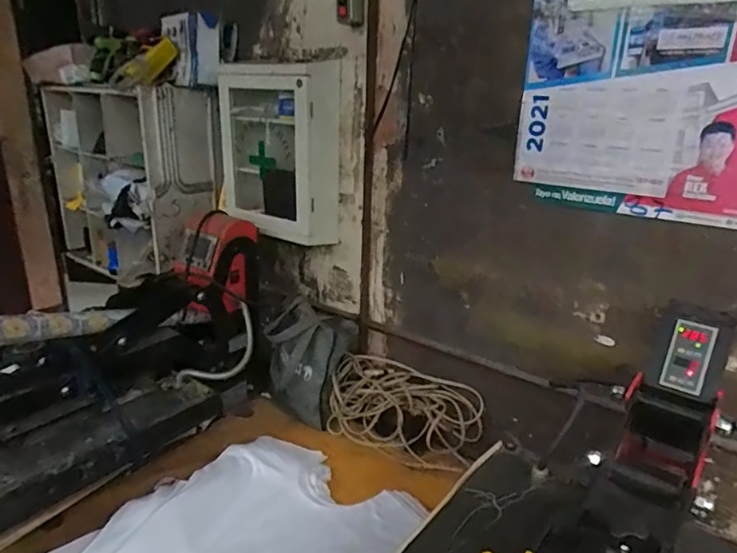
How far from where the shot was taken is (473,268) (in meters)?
1.104

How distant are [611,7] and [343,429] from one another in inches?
39.53

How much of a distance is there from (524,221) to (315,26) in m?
0.675

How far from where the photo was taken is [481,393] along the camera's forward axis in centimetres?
113.7

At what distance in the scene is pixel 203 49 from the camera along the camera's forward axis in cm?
123.6

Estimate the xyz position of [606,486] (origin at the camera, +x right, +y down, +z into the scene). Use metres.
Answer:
(0.267, 0.235, 0.571)

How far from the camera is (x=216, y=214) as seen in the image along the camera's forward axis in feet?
4.075

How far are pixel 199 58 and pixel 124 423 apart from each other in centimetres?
85.8

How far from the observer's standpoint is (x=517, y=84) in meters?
0.941

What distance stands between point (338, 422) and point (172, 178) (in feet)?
2.510

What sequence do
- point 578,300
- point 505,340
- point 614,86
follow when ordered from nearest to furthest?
point 614,86
point 578,300
point 505,340

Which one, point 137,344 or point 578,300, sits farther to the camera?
point 137,344

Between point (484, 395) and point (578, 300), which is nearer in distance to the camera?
point (578, 300)

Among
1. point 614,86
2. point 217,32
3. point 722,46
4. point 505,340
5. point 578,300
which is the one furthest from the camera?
point 217,32

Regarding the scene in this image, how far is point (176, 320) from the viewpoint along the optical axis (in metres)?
1.194

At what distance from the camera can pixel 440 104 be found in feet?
3.384

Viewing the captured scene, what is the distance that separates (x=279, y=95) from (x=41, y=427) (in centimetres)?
86.2

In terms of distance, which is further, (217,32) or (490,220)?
(217,32)

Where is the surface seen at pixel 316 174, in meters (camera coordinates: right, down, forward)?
(-0.123, -0.241, 1.205)

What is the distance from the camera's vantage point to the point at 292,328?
122.3 cm

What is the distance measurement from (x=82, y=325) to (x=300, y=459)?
528mm

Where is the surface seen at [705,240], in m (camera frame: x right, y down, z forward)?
(0.547, -0.057, 0.826)

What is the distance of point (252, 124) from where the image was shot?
1215 millimetres
